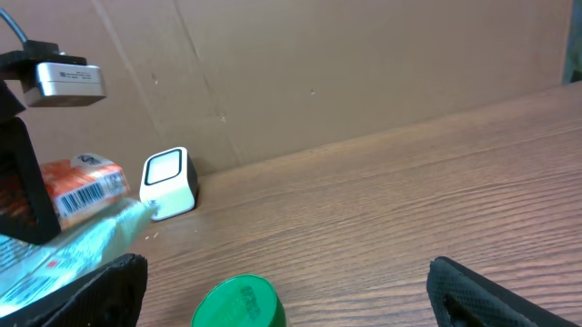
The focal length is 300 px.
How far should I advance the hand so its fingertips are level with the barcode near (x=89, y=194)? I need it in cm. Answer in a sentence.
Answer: Along the tool axis, the barcode near (x=89, y=194) sits beyond the tool tip by 12.1 centimetres.
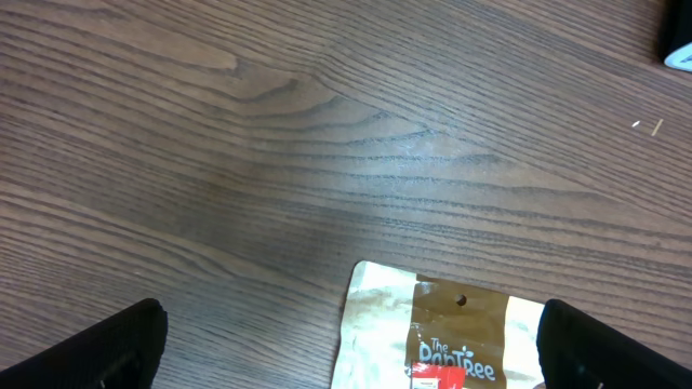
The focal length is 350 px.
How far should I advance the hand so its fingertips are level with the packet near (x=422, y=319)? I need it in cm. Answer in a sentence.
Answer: Along the tool axis, the packet near (x=422, y=319) sits beyond the tool tip by 11.2 centimetres.
